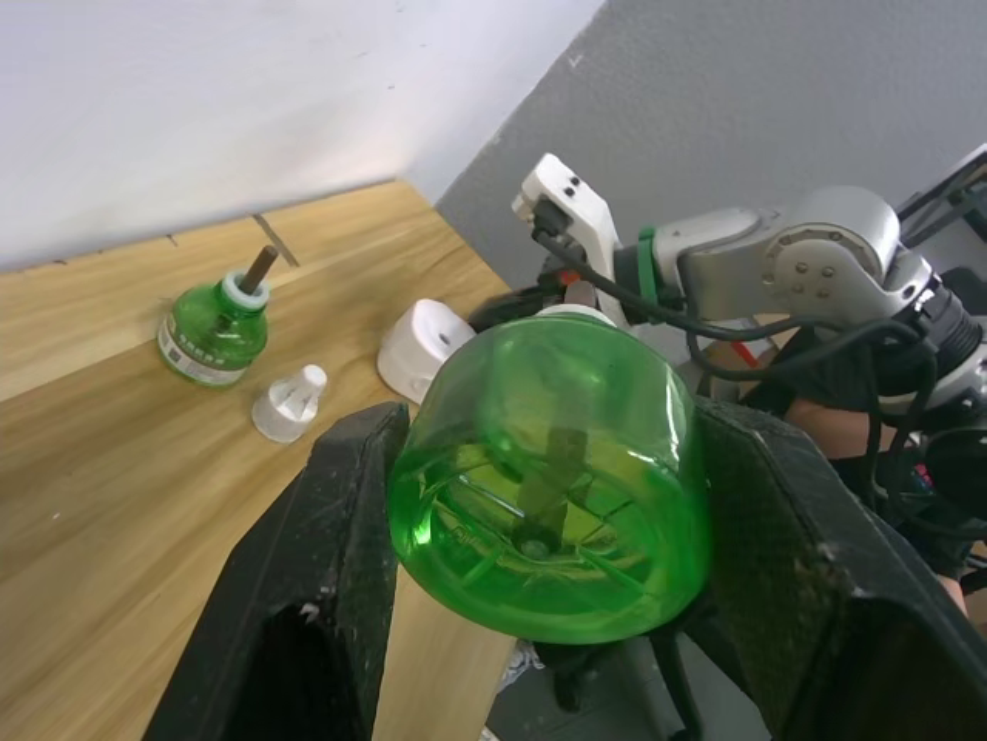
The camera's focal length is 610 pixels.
Q1. In the real world, how wide is the translucent green plastic bottle? Tell me briefly.
A1. Around 4.3 cm across.

